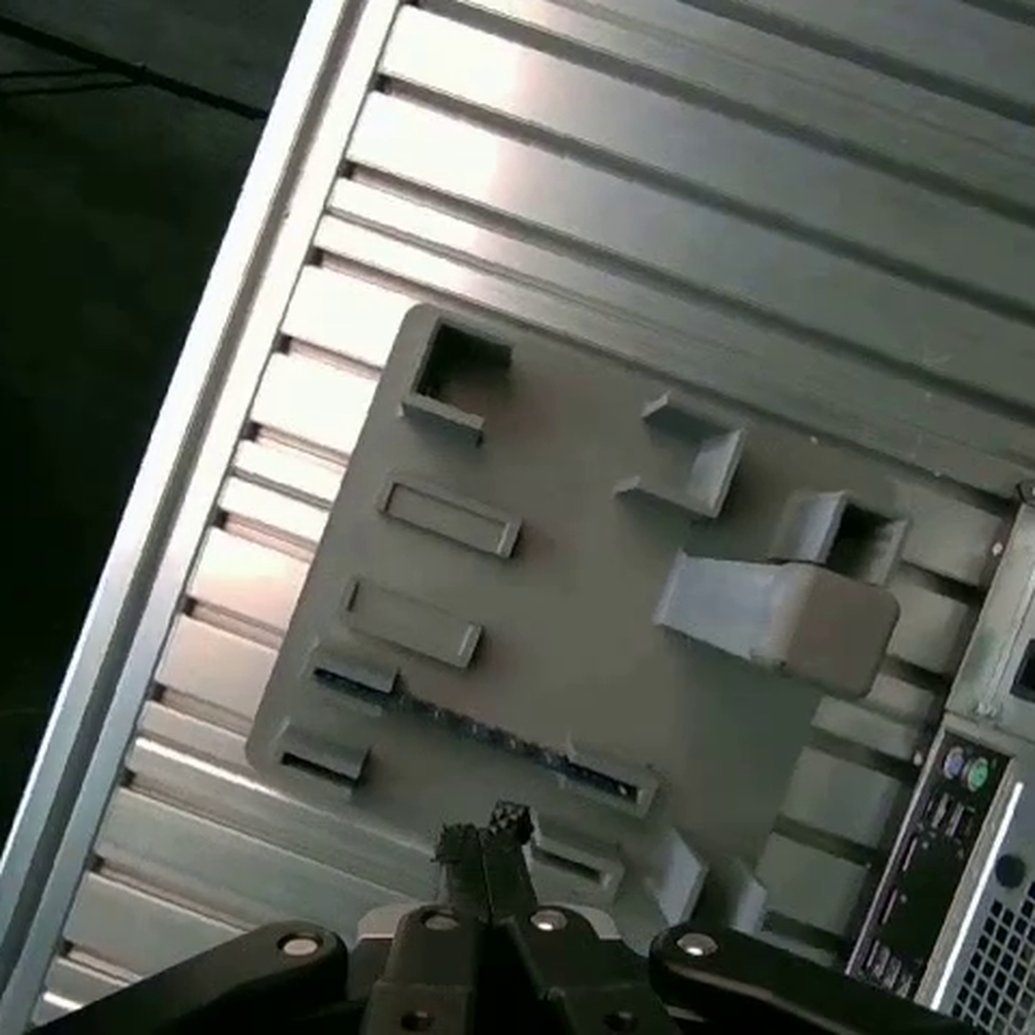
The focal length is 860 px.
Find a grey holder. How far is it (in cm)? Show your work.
Position in the image: (807, 624)
Opposite edges: (758, 665), (797, 563)
Size in pixels = √((797 - 758)² + (665 - 563)²) = 109 px
Real size ≈ 2.9 cm
Distance from the camera = focal length · real size / size in pixels = 860 · 2.9 / 109 = 22.9 cm
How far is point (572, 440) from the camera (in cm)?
35.8
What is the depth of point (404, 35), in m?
0.370
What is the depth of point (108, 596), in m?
0.369
